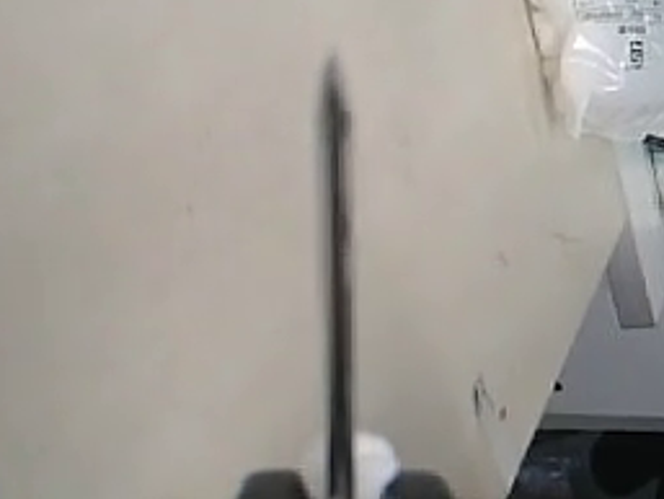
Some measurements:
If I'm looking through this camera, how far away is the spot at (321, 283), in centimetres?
about 46.4cm

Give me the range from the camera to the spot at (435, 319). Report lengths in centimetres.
about 55.1cm

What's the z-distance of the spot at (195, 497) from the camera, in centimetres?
about 37.6cm

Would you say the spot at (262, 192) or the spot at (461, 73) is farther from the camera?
the spot at (461, 73)

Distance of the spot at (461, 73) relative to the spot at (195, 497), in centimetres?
about 31.1cm

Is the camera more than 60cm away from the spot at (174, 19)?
nope

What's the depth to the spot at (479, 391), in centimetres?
about 58.4cm

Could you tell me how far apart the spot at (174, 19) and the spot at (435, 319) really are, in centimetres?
about 20.5cm

